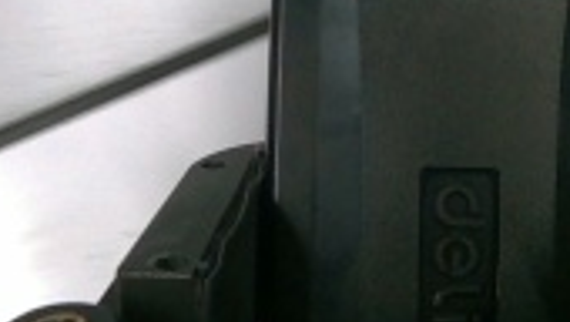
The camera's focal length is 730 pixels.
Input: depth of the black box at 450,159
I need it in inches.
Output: 3.1 in
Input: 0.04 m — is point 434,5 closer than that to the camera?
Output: no
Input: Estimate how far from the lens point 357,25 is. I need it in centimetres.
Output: 8.1 cm
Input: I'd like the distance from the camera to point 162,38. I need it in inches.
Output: 5.0 in
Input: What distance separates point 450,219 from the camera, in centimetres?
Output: 7.9 cm
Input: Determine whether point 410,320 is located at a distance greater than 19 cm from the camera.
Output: no
